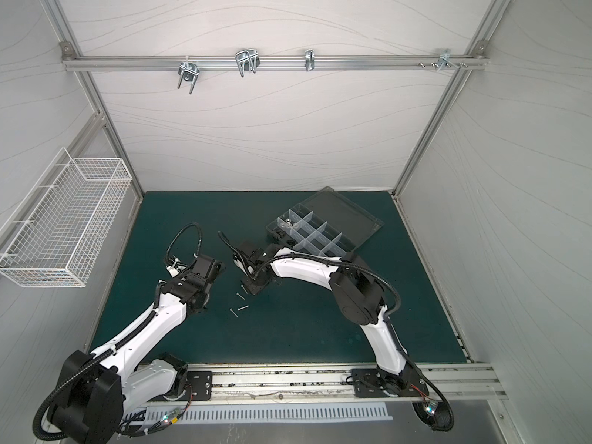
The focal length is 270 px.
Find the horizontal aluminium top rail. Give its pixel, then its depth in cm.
(235, 62), 69.1 cm
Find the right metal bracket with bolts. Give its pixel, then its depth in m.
(445, 60), 0.786 m
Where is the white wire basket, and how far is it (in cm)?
(57, 237), 69.7 cm
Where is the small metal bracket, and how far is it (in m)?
(310, 64), 0.803 m
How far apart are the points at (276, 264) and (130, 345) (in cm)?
34.8
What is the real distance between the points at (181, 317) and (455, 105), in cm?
108.9
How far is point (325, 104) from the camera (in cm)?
96.3
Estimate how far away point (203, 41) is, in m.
0.81
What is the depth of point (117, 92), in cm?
92.2
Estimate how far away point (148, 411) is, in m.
0.71
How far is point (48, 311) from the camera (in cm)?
71.4
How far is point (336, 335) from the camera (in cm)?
83.8
